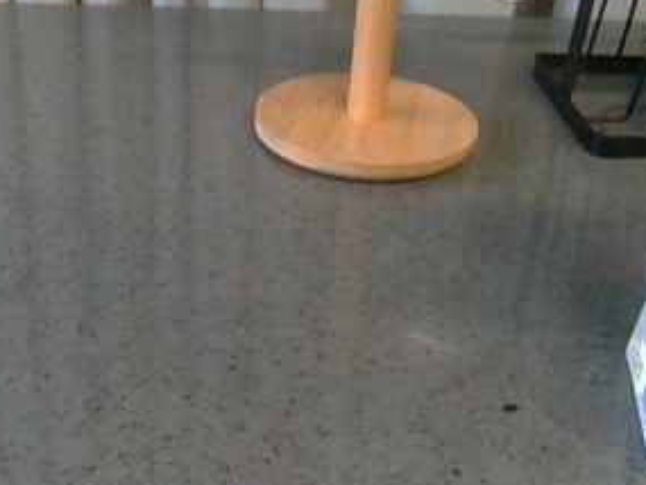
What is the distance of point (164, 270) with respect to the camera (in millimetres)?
397

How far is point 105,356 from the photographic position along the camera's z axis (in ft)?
1.125

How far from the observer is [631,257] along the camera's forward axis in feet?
1.459

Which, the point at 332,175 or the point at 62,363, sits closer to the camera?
the point at 62,363

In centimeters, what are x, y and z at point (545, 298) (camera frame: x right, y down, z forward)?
(9.6, 2.4, 40.9)

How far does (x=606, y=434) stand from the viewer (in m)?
0.335

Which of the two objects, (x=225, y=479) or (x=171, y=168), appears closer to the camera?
(x=225, y=479)

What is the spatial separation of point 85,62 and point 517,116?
0.948 ft

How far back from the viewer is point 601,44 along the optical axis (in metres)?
0.674

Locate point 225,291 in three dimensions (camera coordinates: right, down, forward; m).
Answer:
(-0.042, 0.021, 0.389)

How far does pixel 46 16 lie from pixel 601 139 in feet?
1.361

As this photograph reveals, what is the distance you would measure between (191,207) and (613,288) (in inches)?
7.85

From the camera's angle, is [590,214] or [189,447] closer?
[189,447]

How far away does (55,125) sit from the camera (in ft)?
1.694

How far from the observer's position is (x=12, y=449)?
29.8 centimetres

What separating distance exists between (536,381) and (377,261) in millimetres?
95

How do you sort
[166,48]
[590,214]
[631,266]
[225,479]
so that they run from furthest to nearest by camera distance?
[166,48] → [590,214] → [631,266] → [225,479]

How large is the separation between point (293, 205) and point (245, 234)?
0.039 m

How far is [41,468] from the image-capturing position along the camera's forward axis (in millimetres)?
292

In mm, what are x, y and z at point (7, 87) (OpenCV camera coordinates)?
(-201, -99, 557)

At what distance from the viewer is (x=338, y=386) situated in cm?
34.3

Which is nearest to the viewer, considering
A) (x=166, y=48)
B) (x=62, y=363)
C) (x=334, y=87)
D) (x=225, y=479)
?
(x=225, y=479)

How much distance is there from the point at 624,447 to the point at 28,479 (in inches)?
8.05
